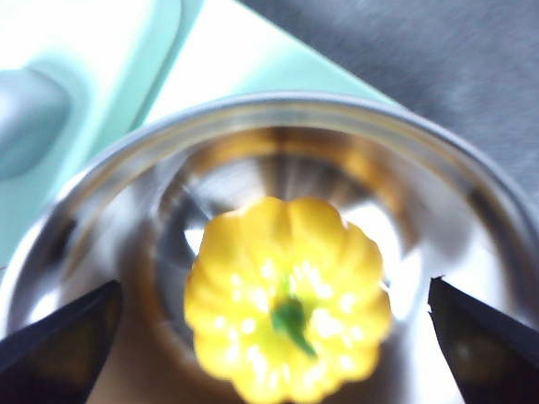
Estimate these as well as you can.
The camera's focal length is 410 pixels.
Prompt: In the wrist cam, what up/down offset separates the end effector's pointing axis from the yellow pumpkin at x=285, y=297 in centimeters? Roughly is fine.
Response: 1 down

